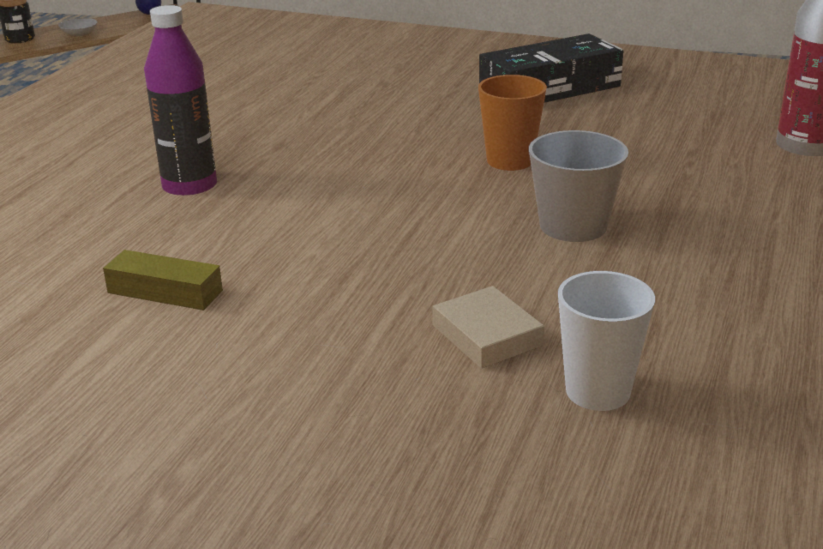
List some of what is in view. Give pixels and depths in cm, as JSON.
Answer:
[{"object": "box", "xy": [560, 65], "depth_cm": 129.5}]

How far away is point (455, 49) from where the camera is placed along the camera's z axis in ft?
4.89

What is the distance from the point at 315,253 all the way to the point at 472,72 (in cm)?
51.0

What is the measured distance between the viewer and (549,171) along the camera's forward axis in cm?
96.6

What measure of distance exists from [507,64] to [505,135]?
0.657 feet

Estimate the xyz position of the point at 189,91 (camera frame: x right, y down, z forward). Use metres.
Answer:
(-0.220, -0.181, 1.055)

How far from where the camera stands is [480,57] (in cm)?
132.4

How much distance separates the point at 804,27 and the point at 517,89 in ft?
0.99

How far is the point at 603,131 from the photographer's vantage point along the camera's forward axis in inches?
48.42

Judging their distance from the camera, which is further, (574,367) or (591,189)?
(591,189)

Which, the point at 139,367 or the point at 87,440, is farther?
the point at 139,367

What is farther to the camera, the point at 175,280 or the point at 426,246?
the point at 426,246

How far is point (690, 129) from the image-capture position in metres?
1.23

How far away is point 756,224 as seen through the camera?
1028 mm

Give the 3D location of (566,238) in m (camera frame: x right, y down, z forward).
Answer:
(0.145, -0.034, 1.004)

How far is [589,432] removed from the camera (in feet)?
2.50

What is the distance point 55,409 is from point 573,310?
38.9cm

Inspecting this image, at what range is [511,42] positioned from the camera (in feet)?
4.96
